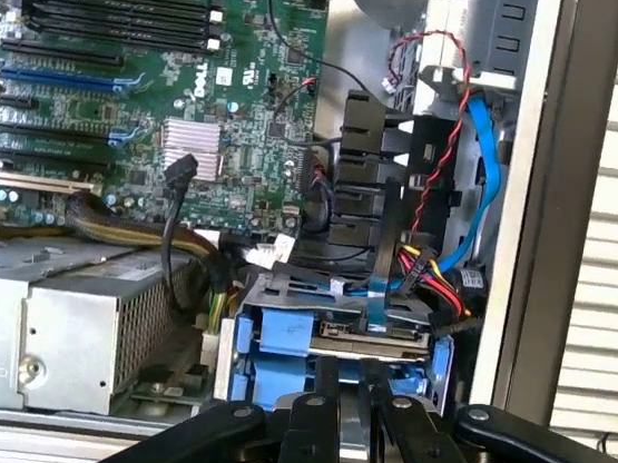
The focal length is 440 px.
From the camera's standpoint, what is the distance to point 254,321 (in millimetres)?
232

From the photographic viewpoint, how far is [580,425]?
0.40 metres

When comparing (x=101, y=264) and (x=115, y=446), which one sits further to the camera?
(x=101, y=264)

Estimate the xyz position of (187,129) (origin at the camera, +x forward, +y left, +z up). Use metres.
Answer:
(0.351, 0.096, 0.080)

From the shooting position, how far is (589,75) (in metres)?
0.21

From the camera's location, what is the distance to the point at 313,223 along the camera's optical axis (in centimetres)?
36.6

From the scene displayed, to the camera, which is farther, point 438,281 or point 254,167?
point 254,167

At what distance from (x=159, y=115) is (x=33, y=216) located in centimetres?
12.9

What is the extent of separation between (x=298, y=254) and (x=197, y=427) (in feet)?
0.73

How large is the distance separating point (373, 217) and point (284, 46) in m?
0.17

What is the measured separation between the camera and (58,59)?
35.1 cm

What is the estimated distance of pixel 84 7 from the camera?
34.9cm

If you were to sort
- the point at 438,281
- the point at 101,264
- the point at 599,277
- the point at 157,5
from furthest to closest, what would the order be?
the point at 599,277
the point at 157,5
the point at 101,264
the point at 438,281

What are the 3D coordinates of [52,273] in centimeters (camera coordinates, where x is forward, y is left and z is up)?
(23.9, 14.0, -2.3)

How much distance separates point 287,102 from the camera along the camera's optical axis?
35.8cm

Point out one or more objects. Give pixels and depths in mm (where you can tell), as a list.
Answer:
- disk [366,336]
- case wall [539,200]: 212 mm

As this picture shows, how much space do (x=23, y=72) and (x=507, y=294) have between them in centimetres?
38.5

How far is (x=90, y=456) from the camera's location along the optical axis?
0.22 metres
